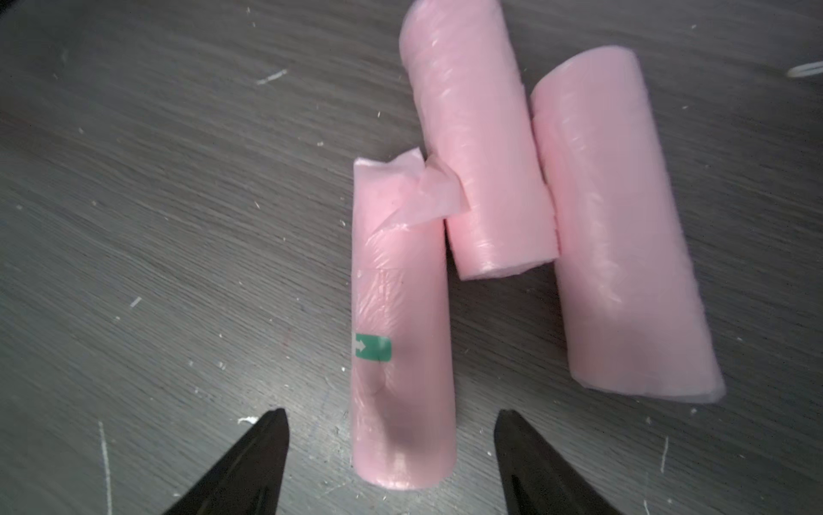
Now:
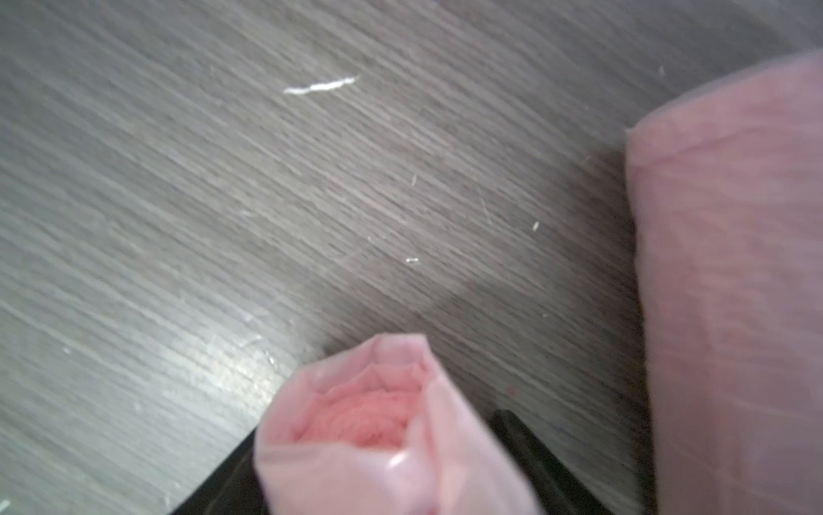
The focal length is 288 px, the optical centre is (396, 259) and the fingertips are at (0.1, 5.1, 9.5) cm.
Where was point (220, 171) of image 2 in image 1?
[230, 123]
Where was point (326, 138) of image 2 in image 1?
[276, 98]
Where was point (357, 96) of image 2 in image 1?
[288, 77]
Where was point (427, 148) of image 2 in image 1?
[322, 91]
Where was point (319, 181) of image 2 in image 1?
[275, 117]
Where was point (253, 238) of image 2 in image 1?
[246, 150]
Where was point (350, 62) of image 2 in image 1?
[284, 63]
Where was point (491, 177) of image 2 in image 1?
[354, 97]
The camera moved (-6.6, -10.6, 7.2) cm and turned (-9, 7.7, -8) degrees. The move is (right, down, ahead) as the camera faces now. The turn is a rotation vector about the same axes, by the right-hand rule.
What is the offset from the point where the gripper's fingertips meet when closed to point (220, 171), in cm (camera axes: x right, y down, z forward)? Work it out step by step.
Match in image 1: (230, 123)
Lens distortion: small, but non-square pixels can throw off triangulation
Depth ≈ 9.4 cm
Right of the camera ≈ -5.7 cm
Down from the camera ≈ -2.7 cm
From the fingertips = (right, down, depth) − fingertips = (-5.7, -2.7, 9.4) − (0.1, 5.1, 9.5) = (-5.8, -7.8, -0.1) cm
Between the fingers? no
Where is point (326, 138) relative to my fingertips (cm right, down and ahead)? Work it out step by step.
Match in image 1: (276, 98)
Lens distortion: small, but non-square pixels can throw off triangulation
Depth ≈ 9.3 cm
Right of the camera ≈ -2.2 cm
Down from the camera ≈ -3.7 cm
From the fingertips = (right, down, depth) − fingertips = (-2.2, -3.7, 9.3) − (0.1, 5.1, 9.5) = (-2.3, -8.8, -0.2) cm
Between the fingers? no
